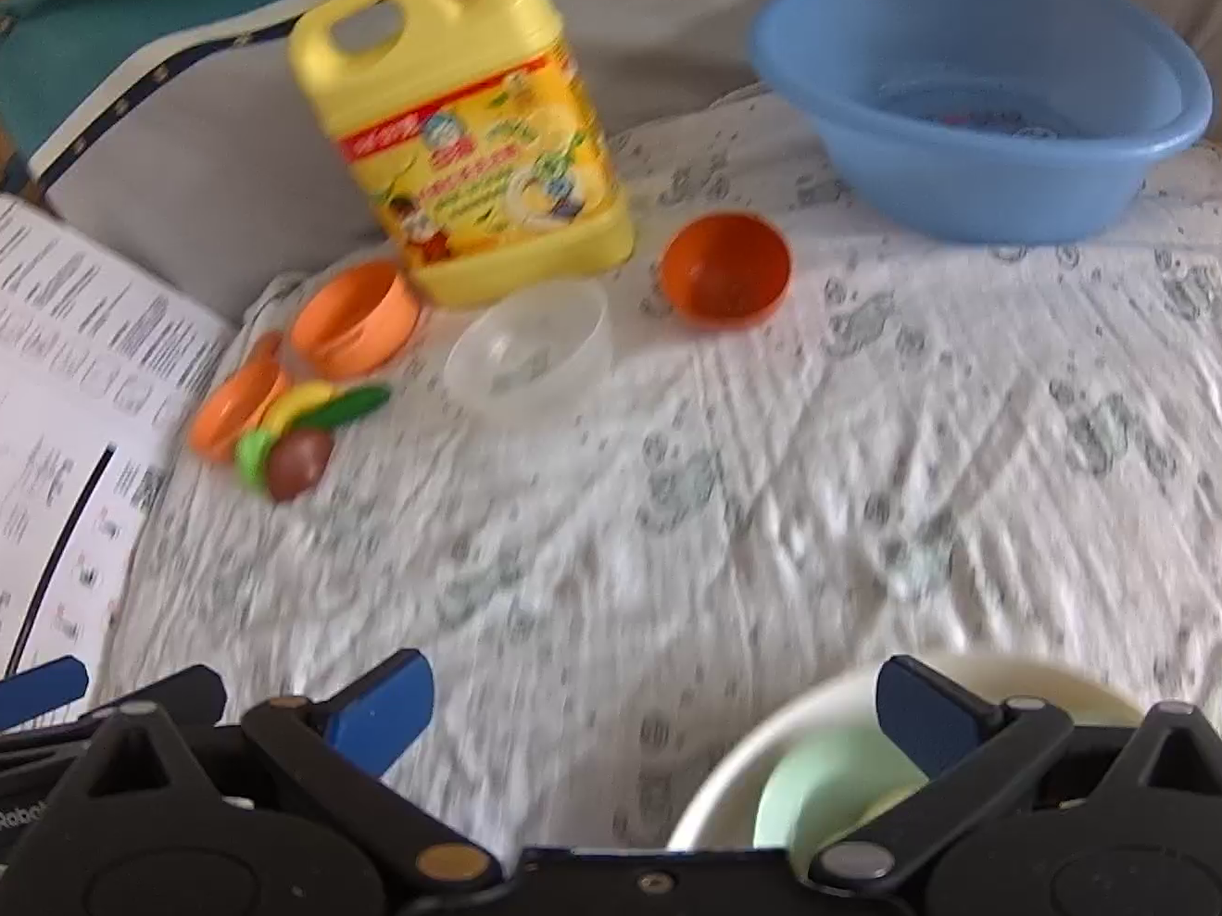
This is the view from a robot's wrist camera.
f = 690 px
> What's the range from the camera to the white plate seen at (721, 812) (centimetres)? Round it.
That's 21 centimetres.
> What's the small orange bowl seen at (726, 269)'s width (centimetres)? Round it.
It measures about 7 centimetres.
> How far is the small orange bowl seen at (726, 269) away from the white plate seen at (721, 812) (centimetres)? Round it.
About 26 centimetres.
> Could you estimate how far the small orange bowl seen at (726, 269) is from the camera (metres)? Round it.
It's 0.35 metres away.
